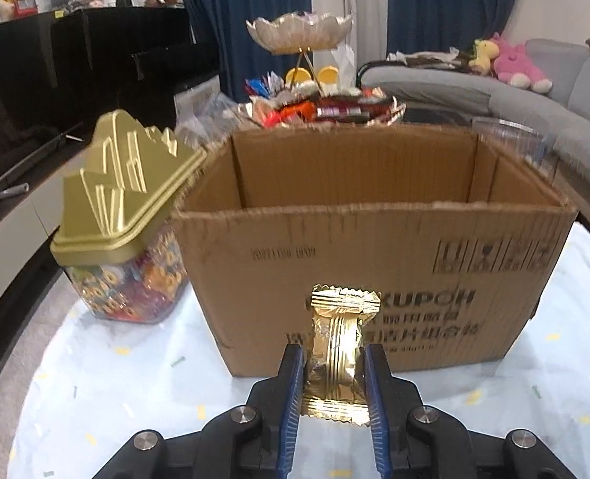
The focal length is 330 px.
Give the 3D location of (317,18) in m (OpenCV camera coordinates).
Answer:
(0.025, -0.368, 0.450)

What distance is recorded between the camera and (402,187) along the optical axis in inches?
11.58

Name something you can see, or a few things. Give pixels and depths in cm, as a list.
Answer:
- tablecloth [125,387]: 24.2 cm
- gold lid [120,207]: 26.1 cm
- cardboard box [374,260]: 16.5 cm
- gold-wrapped candy [337,350]: 11.7 cm

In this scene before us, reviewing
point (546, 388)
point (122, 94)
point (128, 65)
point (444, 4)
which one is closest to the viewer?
point (546, 388)

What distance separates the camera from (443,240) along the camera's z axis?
0.506 ft

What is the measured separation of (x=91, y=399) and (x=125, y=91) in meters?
1.648

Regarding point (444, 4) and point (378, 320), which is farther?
point (444, 4)

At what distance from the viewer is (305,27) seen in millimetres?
458

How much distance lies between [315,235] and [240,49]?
264.4 cm

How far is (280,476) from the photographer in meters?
0.059

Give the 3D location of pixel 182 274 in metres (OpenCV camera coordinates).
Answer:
(-0.123, 0.036, 0.340)

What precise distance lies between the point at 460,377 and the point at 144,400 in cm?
26.6

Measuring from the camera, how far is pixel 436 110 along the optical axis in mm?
948

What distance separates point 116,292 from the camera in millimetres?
284

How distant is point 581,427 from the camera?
0.150m

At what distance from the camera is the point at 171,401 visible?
231 mm

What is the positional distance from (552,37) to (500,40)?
0.502 metres

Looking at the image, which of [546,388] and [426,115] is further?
[426,115]
